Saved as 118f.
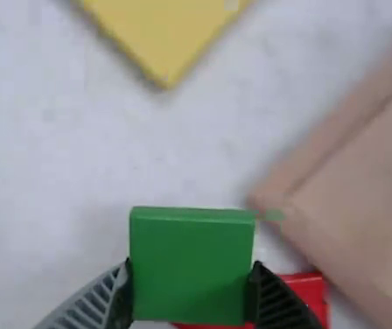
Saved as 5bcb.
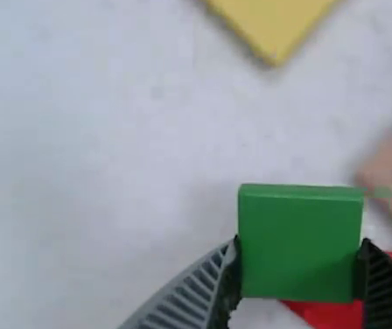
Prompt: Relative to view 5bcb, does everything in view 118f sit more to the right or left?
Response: left

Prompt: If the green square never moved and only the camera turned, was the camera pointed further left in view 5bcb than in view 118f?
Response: yes

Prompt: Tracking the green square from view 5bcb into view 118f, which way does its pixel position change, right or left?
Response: left

